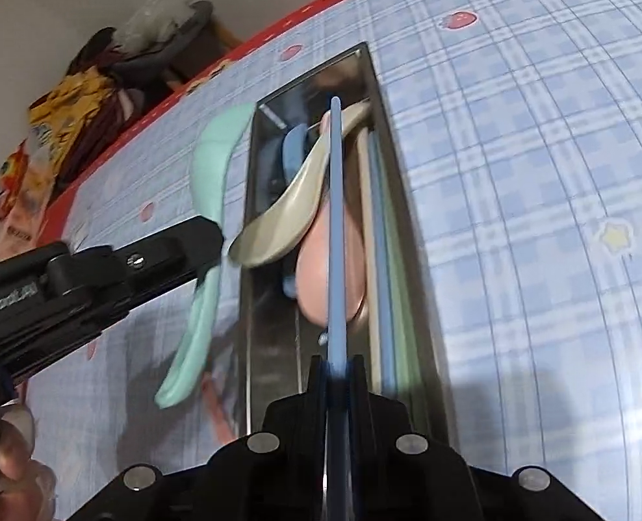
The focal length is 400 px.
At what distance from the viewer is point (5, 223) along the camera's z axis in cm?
66.0

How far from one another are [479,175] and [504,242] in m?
0.04

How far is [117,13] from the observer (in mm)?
982

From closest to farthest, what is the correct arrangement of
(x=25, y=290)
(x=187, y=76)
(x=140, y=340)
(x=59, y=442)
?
(x=25, y=290), (x=140, y=340), (x=59, y=442), (x=187, y=76)

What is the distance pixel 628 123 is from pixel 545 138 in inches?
1.95

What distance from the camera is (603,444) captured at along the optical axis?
11.5cm

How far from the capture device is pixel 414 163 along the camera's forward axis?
0.22 meters

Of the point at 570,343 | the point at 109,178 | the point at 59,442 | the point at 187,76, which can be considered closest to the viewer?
the point at 570,343

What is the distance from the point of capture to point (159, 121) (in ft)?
1.64

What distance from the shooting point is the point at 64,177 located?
2.498ft

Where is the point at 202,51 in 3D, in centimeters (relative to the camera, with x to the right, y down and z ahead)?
(-37.0, -64.3, 107.7)

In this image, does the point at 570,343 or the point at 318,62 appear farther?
the point at 318,62

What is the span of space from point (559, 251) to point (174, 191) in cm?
34.5

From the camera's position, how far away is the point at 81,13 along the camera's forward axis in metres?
0.95

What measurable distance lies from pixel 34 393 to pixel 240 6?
3.708 feet

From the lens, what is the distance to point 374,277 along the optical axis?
19.8 centimetres

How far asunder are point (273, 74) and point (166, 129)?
0.18 m

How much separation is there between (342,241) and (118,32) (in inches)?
45.13

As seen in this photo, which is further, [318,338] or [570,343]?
[318,338]

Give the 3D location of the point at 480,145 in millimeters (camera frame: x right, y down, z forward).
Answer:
(88, -64, 203)

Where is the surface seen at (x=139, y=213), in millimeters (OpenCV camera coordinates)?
(-203, -53, 412)

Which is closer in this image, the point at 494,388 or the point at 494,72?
the point at 494,388

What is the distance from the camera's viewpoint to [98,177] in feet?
1.90
